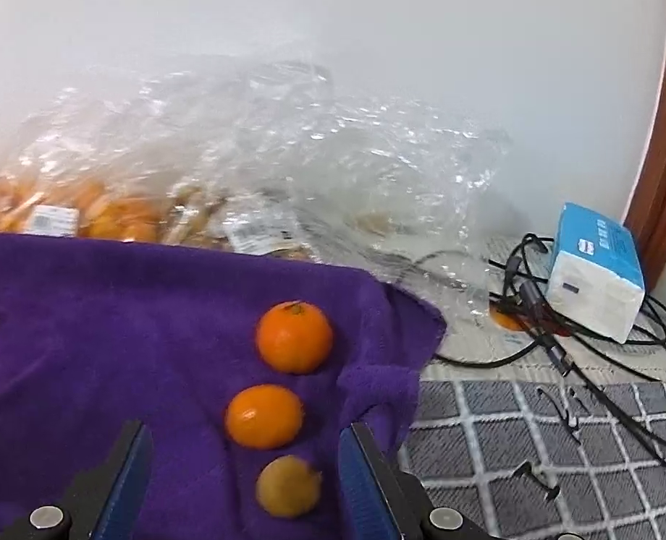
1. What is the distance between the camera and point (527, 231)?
About 483 mm
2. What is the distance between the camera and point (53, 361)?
About 226 mm
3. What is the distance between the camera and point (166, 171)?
About 358 mm
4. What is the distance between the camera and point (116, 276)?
About 286 mm
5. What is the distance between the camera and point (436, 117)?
About 332 mm
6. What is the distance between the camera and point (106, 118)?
About 332 mm
